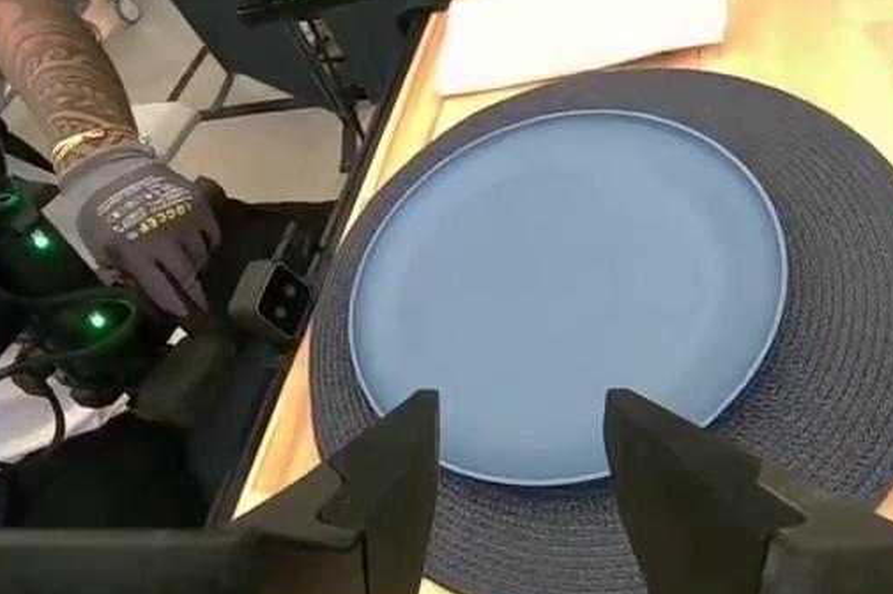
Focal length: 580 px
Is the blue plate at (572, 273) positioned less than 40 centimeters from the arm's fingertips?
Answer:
yes
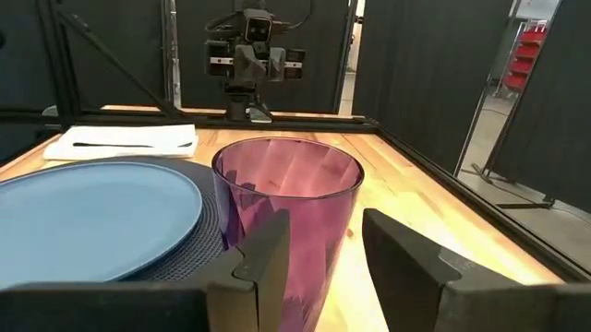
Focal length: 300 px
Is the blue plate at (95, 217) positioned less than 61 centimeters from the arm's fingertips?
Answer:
yes
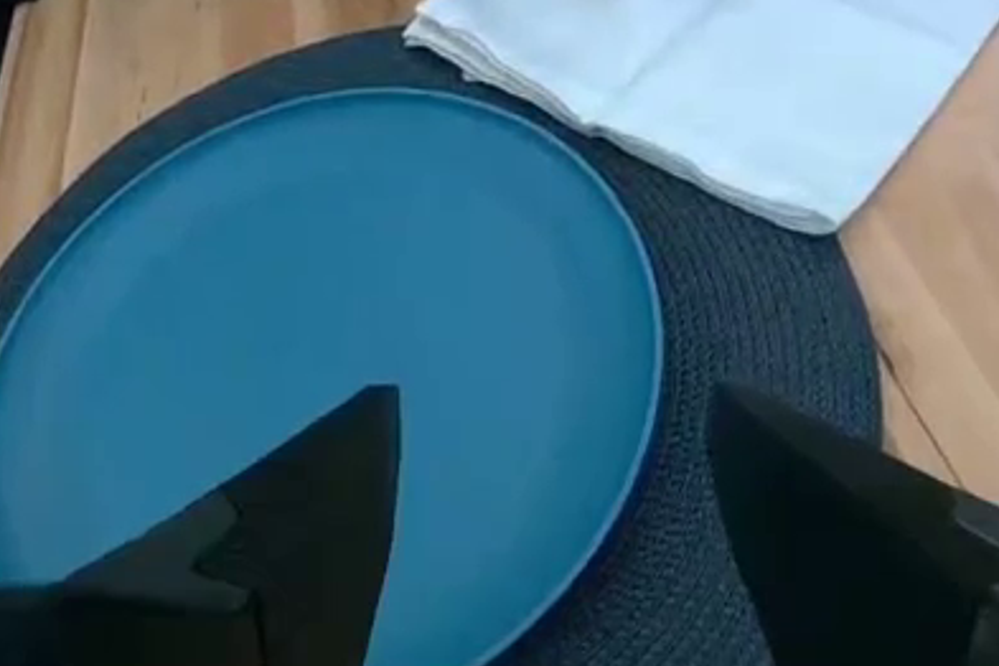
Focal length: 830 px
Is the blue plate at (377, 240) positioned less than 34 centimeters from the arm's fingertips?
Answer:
yes
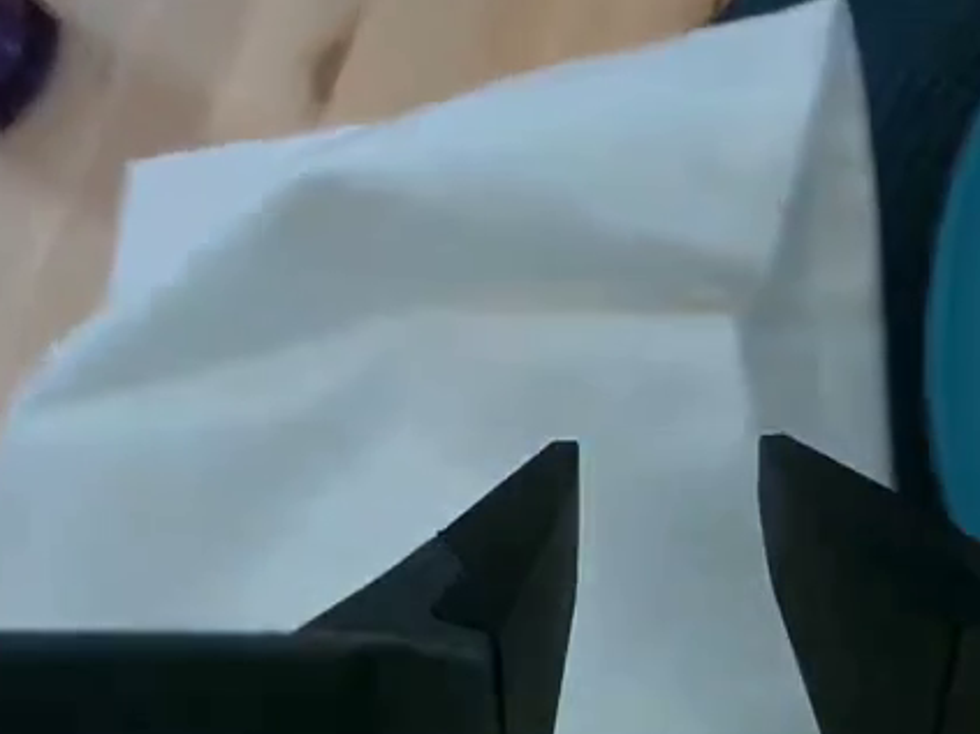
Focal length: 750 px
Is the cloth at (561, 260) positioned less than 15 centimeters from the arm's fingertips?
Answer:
yes
